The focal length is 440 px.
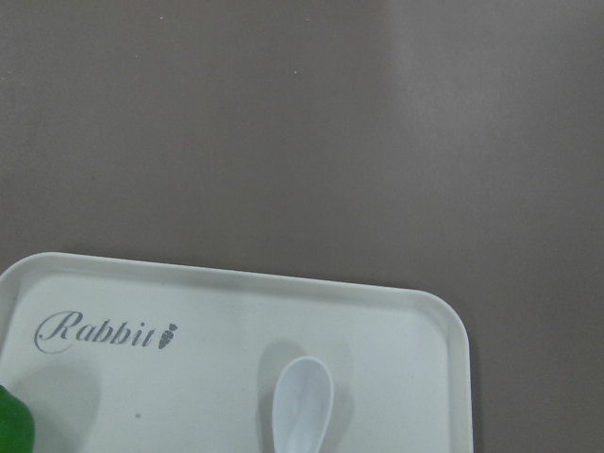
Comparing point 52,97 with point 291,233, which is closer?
point 291,233

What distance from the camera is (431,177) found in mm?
338

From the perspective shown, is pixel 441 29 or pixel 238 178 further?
pixel 441 29

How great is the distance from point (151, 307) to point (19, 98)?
0.645ft

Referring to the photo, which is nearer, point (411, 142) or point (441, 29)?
point (411, 142)

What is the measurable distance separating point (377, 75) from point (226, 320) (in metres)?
0.233

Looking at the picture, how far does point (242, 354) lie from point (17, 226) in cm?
17.8

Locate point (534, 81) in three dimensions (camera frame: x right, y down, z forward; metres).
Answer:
(0.200, -0.127, 0.377)

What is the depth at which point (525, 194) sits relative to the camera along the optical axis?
1.111ft

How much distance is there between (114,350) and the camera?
278mm

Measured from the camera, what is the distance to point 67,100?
1.105 feet

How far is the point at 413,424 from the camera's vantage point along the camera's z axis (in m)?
0.277

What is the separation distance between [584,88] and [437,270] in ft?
0.728

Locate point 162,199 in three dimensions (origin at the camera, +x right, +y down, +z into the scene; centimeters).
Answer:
(-10.0, -2.1, 31.6)

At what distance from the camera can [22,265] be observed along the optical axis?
28.1cm

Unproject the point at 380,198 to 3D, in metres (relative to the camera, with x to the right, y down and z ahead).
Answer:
(0.059, -0.023, 0.329)

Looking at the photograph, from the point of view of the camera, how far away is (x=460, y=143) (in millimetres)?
350

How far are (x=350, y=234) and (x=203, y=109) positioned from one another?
0.494 ft

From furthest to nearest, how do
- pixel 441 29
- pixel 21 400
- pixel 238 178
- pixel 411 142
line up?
1. pixel 441 29
2. pixel 411 142
3. pixel 238 178
4. pixel 21 400

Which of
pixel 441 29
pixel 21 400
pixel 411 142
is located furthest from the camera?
pixel 441 29

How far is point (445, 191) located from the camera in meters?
0.335

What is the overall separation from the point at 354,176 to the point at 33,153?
23.7 cm

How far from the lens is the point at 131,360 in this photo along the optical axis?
277mm
